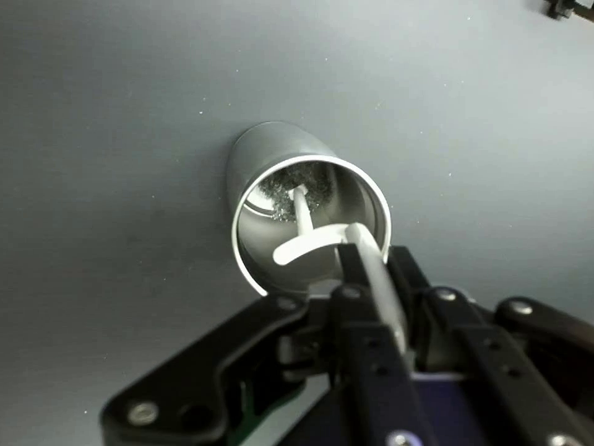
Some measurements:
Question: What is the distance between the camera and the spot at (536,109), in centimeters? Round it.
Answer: About 48 cm from the camera.

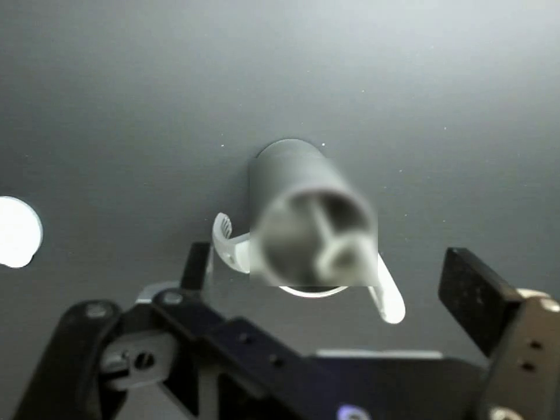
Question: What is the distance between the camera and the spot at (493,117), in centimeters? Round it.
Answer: About 53 cm from the camera.

